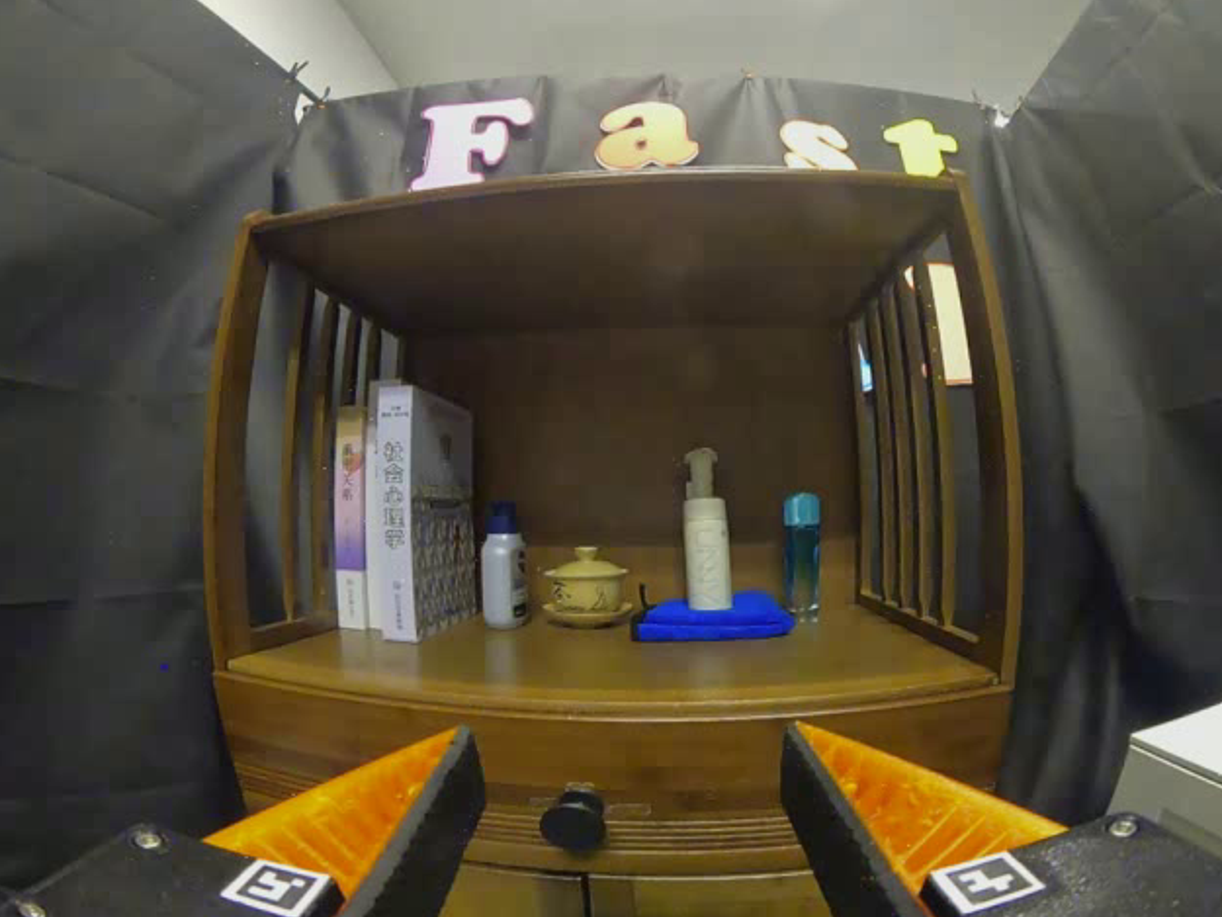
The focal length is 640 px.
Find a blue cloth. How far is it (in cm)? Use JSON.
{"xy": [753, 620], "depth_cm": 52.4}
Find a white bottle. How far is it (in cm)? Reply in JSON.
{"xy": [700, 513], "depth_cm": 62.5}
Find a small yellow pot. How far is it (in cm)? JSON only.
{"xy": [587, 581], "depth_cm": 58.4}
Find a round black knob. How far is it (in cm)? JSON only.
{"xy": [571, 822], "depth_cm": 31.4}
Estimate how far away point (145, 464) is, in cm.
83.2
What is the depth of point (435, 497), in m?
0.572
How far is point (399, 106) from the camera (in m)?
1.272
